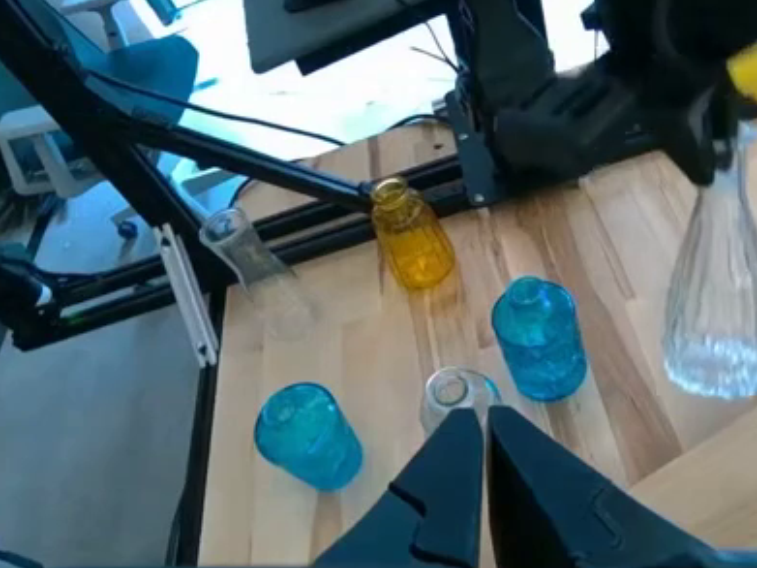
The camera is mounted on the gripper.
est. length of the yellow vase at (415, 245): 11.3cm
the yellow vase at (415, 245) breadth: 5.7cm
